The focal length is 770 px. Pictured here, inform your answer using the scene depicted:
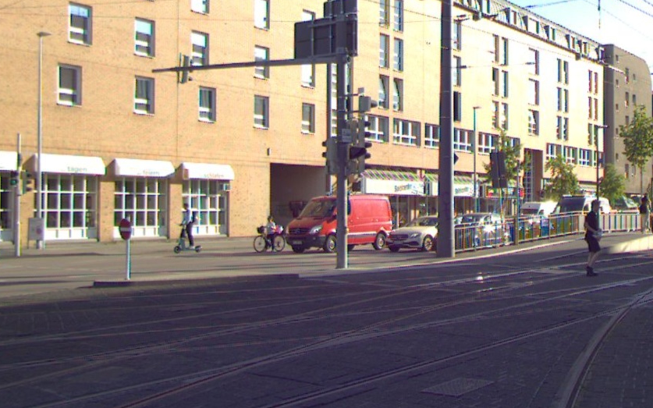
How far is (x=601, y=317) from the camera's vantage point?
10762mm

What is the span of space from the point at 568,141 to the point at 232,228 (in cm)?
4522

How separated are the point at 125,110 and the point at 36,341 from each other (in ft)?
100.0

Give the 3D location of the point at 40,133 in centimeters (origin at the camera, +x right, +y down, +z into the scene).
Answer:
(-1235, -298, 3559)

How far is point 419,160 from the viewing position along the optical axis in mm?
56854

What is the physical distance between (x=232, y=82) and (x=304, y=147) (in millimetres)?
6480

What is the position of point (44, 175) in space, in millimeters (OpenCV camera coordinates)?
(-12412, -1262, 36322)

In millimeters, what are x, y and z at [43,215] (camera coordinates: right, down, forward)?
(-12341, 478, 35890)

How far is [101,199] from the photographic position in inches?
1487

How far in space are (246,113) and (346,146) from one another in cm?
2518

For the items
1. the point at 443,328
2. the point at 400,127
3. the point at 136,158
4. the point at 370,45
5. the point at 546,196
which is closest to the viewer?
the point at 443,328

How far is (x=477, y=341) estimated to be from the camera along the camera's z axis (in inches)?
350

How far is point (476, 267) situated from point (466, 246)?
20.4 feet

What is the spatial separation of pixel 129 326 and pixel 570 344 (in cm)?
561

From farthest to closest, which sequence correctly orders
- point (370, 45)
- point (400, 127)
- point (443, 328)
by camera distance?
point (400, 127), point (370, 45), point (443, 328)

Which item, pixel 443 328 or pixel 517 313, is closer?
pixel 443 328

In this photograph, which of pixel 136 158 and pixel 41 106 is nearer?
pixel 41 106

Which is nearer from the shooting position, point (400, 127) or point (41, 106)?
point (41, 106)

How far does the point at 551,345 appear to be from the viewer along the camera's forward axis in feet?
28.2

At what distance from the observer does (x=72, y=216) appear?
38.9 m

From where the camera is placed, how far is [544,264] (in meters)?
20.9

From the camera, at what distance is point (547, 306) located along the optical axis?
38.7ft

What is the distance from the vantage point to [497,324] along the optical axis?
10.1 metres
